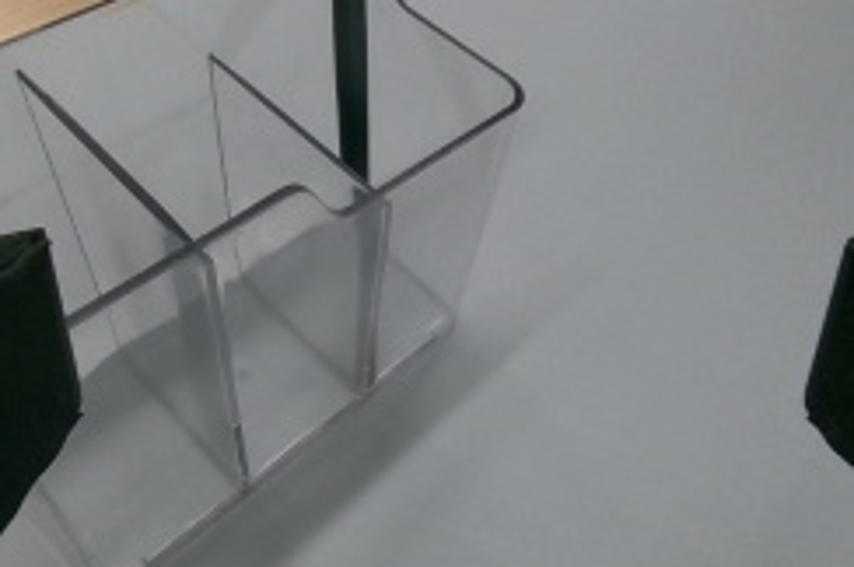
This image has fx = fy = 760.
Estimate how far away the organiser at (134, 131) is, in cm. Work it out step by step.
Real span ≈ 11.4 cm
Edge pixels: (50, 30), (354, 405)
Span in the image = √((354 - 50)² + (405 - 30)²) = 483 px
Depth = focal length × real span / span in the image = 760 × 11.4 / 483 = 17.9 cm
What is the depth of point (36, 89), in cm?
13.6
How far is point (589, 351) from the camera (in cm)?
23.3
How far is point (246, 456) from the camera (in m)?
0.181
